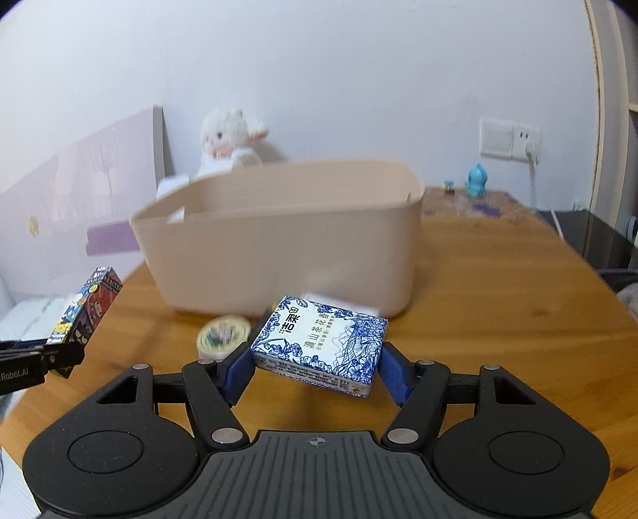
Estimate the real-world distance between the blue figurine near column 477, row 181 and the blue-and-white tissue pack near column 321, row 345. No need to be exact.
60 cm

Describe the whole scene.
A black gripper holds a small patterned pack above a wooden table with a large beige bin on it. A white plush toy and a small blue figurine are further back near a pale wall. At the left, part of another black device is next to a colorful patterned pack.

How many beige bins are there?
There is one beige bin.

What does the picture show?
A robot gripper is holding a blue-and-white patterned pack over a wooden table, in front of a beige bin.

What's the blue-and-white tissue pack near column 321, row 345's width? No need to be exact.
6 cm

